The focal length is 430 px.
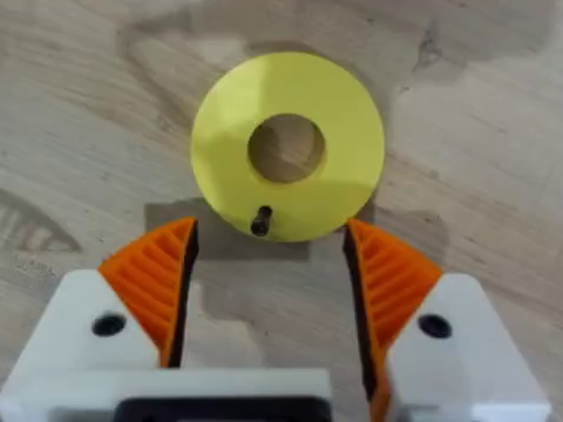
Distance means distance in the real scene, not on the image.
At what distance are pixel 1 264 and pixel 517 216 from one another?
276mm

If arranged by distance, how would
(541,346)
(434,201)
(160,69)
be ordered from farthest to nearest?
(541,346), (434,201), (160,69)

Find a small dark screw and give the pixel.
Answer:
[263, 220]

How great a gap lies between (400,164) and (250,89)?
8.3 centimetres

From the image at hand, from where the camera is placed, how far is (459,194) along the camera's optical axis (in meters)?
0.220

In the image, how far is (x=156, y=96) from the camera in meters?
0.199

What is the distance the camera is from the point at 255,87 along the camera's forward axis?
18.5 centimetres

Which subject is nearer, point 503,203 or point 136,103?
point 136,103

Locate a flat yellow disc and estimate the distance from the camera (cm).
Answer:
(287, 148), 20.7 cm

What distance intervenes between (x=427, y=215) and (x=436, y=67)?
0.072 meters

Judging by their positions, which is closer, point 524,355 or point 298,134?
point 298,134

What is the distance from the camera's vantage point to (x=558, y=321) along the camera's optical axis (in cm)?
24.9

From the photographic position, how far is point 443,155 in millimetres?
213

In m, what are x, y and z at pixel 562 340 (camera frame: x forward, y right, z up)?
(0.253, 0.159, -0.074)

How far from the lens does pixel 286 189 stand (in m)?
0.204

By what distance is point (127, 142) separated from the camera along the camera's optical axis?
207 mm

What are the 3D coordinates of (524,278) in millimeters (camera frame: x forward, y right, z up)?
(239, 131, -36)

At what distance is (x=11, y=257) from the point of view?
22.8 cm

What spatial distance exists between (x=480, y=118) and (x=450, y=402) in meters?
0.159
